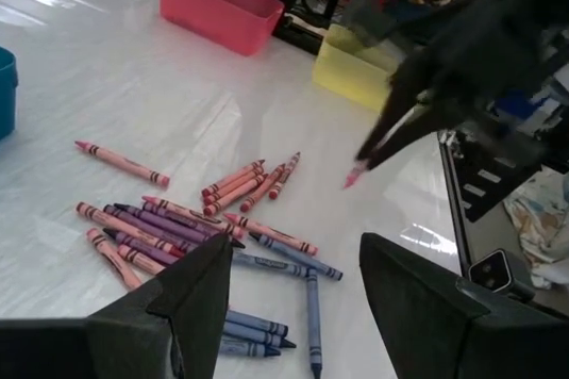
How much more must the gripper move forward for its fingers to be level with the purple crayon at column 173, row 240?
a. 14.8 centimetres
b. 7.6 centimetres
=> a. 14.8 centimetres
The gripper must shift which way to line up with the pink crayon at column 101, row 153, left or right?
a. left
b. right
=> a. left
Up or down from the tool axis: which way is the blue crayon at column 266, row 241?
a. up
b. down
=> b. down
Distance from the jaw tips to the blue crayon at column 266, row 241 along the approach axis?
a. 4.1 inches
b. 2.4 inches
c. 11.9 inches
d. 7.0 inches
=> d. 7.0 inches
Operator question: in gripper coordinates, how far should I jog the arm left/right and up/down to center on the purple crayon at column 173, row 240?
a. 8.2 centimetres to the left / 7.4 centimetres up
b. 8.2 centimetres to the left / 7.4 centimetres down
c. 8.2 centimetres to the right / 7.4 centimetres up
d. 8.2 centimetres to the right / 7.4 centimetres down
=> b. 8.2 centimetres to the left / 7.4 centimetres down
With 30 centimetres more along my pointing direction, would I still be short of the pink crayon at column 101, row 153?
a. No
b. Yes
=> a. No
